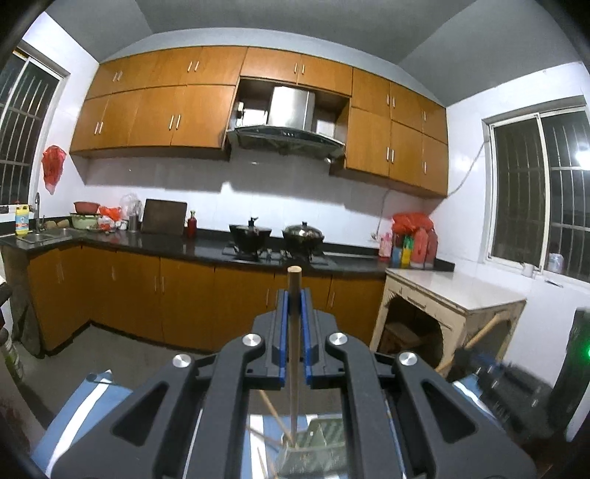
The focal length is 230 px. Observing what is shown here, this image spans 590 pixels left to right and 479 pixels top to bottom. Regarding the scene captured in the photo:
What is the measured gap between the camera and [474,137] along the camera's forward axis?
53.91 inches

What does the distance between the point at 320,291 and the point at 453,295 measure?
83.2 centimetres

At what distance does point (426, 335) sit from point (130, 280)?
2004 mm

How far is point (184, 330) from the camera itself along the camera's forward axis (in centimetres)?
134.9

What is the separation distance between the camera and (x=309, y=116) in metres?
1.552

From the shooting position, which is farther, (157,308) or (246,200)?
(246,200)

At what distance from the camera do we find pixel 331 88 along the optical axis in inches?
58.57

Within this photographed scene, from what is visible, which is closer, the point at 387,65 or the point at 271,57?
the point at 271,57

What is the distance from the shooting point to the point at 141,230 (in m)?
1.649

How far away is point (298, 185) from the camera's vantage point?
191.0 centimetres

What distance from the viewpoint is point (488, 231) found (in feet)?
4.424

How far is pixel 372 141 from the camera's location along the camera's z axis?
1.591 meters

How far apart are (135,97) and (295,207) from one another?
1.735 meters

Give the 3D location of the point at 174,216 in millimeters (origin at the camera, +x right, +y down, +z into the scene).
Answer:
(-1012, -203, 1723)

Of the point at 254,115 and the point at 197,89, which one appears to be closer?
the point at 197,89

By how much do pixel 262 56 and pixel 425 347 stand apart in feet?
8.131

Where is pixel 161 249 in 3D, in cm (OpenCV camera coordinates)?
(-86.5, 5.7, 129.5)
